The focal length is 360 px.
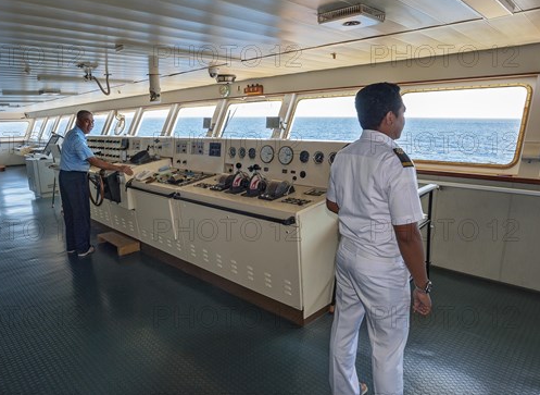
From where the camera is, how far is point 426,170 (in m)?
3.69

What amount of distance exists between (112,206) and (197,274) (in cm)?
173

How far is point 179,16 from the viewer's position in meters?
2.44

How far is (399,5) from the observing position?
2.23 m

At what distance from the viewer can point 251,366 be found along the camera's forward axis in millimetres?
2192

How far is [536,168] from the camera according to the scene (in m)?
3.19

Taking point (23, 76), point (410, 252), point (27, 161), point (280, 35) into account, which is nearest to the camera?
point (410, 252)

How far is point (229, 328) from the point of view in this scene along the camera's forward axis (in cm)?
259

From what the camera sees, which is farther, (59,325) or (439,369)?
(59,325)

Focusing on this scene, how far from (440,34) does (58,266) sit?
418 centimetres

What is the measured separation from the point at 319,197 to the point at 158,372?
1541mm

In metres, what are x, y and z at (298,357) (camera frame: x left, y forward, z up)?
(-0.18, 2.27, -1.00)

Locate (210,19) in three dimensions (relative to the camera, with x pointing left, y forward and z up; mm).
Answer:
(420, 2495, 1248)

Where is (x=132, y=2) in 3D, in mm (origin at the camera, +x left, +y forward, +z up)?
(824, 2111, 1160)

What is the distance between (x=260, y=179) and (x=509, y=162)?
2.40 metres

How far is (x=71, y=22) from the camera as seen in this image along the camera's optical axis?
2.47 m

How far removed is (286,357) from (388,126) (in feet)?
5.10

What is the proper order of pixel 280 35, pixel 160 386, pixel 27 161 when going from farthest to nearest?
1. pixel 27 161
2. pixel 280 35
3. pixel 160 386

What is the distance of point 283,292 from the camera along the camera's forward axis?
2.61 meters

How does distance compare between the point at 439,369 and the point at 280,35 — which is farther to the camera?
the point at 280,35

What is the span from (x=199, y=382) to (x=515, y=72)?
360cm

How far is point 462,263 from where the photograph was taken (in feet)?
11.6

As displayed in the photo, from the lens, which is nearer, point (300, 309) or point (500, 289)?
point (300, 309)
